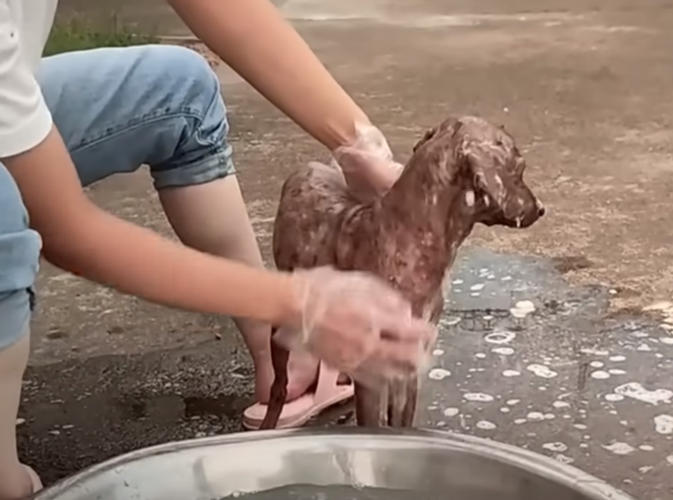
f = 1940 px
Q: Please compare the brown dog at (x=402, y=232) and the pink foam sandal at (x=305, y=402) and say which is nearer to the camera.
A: brown dog
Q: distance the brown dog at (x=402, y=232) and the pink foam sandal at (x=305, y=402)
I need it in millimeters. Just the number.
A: 468
